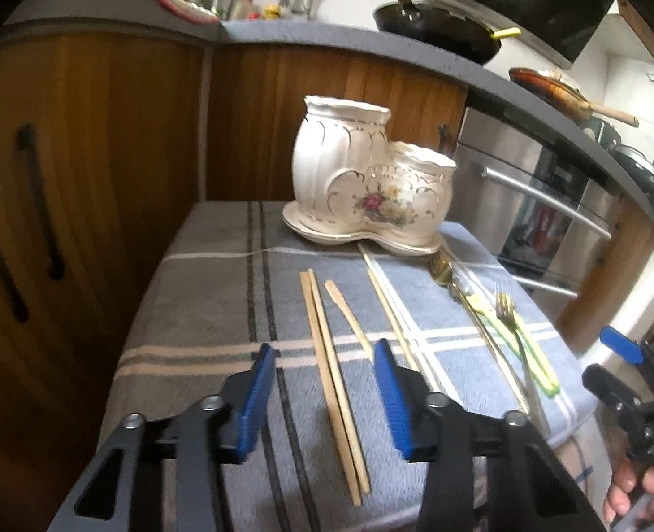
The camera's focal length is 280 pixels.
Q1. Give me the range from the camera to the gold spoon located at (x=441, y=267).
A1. 27.9 centimetres.

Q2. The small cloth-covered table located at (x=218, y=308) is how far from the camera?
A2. 19.9 centimetres.

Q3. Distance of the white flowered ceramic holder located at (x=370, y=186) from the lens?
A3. 25.1 centimetres.

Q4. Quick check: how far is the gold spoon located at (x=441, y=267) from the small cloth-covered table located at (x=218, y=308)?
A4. 22.3 centimetres.

